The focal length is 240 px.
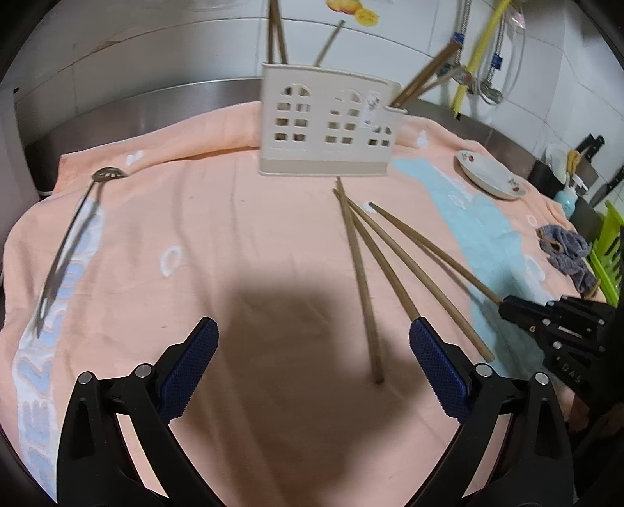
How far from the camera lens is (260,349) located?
14.3 cm

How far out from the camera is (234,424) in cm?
10.5

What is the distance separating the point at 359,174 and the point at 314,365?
0.267m

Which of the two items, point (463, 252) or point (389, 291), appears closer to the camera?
point (389, 291)

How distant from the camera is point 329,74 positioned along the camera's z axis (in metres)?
0.210

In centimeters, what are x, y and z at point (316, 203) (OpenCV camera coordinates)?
(0.3, -5.4, 26.4)

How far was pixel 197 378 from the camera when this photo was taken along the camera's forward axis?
0.079 meters

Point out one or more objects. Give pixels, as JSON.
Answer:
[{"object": "metal spoon", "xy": [107, 173]}]

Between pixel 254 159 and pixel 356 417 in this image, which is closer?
pixel 356 417

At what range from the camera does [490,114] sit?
18.44 inches

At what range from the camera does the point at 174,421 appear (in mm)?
97

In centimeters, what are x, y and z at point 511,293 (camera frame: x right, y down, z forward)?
(22.9, 4.7, 20.7)

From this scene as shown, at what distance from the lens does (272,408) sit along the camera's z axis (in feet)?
0.385

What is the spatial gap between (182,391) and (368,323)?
0.133 metres

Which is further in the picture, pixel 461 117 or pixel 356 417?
pixel 461 117

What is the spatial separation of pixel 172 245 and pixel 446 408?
0.225 metres

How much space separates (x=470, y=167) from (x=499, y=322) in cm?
41.5

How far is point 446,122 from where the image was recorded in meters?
0.438
